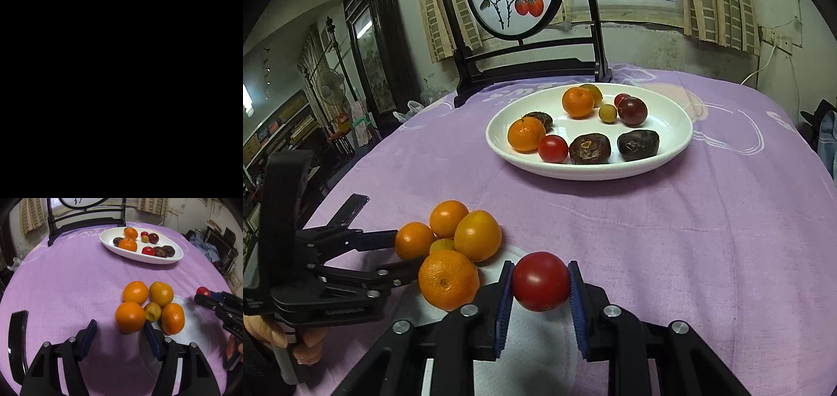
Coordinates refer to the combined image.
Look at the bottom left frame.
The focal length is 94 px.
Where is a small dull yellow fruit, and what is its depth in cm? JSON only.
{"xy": [152, 311], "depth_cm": 11.4}
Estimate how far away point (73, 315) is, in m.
0.124
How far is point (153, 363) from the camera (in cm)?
9.5
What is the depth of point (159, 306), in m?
0.119
